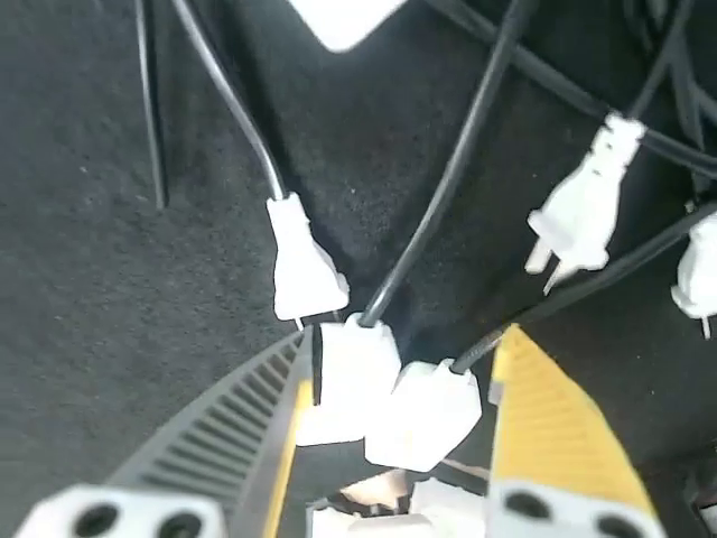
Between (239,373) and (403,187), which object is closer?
(239,373)

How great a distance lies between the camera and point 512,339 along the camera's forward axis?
12.0cm

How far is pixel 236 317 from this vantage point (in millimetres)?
177

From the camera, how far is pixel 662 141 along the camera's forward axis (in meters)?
0.137

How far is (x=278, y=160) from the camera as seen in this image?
143 millimetres

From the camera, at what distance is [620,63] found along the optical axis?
0.426ft

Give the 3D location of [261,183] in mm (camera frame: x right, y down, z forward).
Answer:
(-24, -23, 147)

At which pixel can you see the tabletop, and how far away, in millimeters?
(91, 169), 143 millimeters

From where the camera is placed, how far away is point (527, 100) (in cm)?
13.5

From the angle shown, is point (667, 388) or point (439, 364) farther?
point (667, 388)

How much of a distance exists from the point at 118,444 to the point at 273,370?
0.480ft

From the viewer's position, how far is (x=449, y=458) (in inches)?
9.20

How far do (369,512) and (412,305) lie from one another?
0.136 m

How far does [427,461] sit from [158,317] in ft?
0.357

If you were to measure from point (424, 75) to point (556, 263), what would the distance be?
0.077 meters

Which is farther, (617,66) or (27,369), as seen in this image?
(27,369)

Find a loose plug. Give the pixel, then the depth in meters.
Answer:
[300, 274], 0.152 meters

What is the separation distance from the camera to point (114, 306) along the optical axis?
173 mm

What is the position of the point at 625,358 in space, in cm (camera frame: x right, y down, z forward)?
(10.6, 3.7, 19.5)
